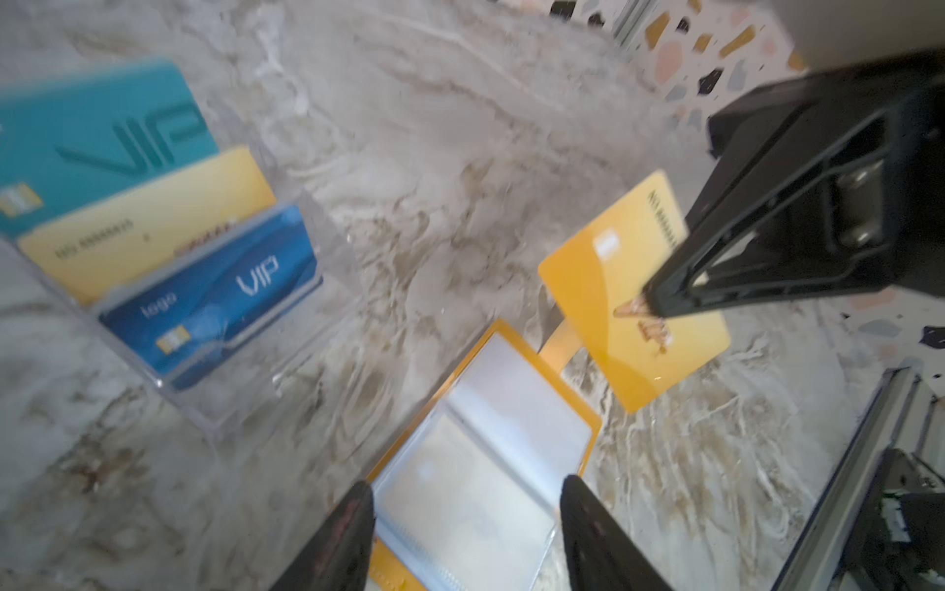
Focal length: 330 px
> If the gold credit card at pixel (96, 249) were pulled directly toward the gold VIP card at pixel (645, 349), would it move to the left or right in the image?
Right
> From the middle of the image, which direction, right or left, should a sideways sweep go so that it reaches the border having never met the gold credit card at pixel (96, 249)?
Right
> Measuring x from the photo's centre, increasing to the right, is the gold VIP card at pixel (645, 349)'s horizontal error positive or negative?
Positive
